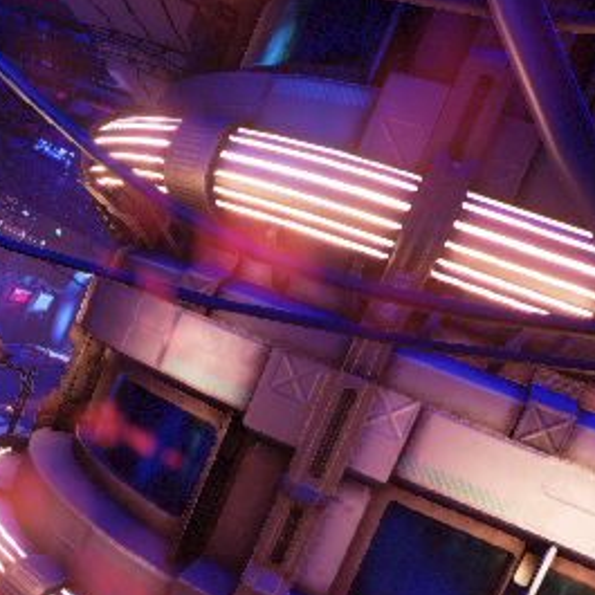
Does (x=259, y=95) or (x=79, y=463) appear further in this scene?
(x=79, y=463)

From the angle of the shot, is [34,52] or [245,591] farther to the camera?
[34,52]

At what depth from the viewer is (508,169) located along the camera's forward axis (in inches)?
258

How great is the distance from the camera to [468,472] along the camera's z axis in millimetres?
6462

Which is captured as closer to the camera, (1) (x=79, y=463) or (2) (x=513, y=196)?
(2) (x=513, y=196)

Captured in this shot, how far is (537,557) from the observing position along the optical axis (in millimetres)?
6832

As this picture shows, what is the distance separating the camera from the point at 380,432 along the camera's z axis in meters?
6.38

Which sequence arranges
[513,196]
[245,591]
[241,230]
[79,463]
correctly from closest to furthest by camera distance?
[245,591] → [513,196] → [241,230] → [79,463]

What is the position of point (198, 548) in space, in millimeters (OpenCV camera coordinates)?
(-987, 2491, 6813)

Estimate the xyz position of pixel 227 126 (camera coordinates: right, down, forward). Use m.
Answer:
(-0.68, -1.48, 6.60)

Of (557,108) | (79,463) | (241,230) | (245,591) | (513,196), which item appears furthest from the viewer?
(79,463)

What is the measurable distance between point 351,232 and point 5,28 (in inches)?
1413

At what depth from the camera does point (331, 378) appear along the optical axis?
6172 mm

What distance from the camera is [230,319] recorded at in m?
7.14

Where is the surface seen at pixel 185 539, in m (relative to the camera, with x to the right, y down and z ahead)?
(-1.12, 2.41, 6.81)

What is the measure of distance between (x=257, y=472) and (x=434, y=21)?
4.35 m

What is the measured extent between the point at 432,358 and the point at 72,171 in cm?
3485

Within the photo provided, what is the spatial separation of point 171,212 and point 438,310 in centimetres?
128

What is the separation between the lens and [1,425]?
29929 millimetres

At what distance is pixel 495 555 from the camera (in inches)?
279

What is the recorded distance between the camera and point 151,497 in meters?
7.31

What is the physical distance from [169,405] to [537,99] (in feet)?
16.9

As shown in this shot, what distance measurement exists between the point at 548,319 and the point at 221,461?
13.3ft
